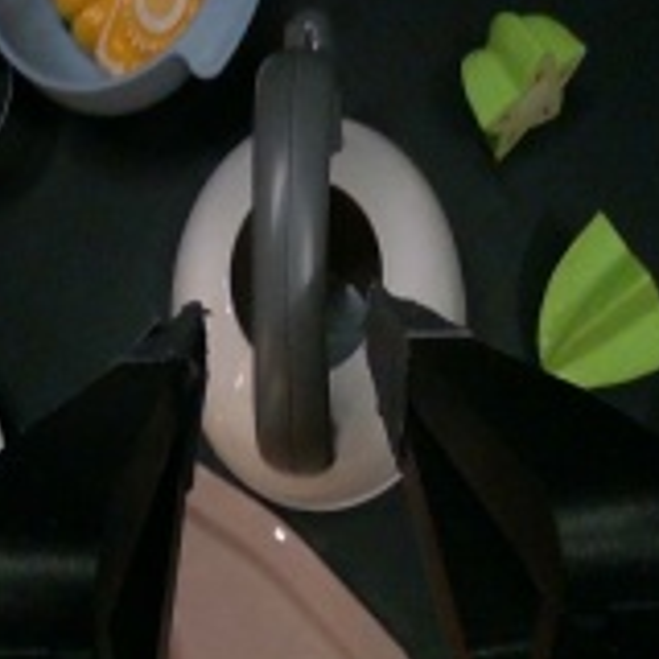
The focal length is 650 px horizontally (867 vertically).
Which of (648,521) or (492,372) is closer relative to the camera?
(648,521)

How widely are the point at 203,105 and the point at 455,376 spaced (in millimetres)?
253

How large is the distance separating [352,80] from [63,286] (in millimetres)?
166

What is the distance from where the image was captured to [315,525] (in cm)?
29.0

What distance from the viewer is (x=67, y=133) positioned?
13.04 inches

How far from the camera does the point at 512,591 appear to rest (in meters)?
0.114

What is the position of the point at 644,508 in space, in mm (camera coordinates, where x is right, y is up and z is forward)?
(35, -15, 79)

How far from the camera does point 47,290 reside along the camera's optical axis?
0.320 m

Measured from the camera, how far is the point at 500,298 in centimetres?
29.6

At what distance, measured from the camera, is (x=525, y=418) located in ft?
0.308

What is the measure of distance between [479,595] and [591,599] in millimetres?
37

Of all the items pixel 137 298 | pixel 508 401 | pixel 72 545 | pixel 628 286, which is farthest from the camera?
pixel 137 298

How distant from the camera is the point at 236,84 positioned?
325 mm

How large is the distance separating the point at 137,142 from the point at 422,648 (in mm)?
224

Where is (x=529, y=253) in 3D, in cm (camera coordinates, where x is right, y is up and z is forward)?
(8.8, 2.6, 29.8)

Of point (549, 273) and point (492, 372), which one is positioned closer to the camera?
point (492, 372)

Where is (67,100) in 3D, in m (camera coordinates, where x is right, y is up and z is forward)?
(-0.124, 0.081, 0.290)

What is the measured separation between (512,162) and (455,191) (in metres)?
0.028

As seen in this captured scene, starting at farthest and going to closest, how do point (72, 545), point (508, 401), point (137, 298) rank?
point (137, 298), point (508, 401), point (72, 545)

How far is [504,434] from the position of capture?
3.54 inches

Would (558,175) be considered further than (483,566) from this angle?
Yes

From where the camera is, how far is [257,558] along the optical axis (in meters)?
0.287

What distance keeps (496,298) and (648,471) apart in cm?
21.8
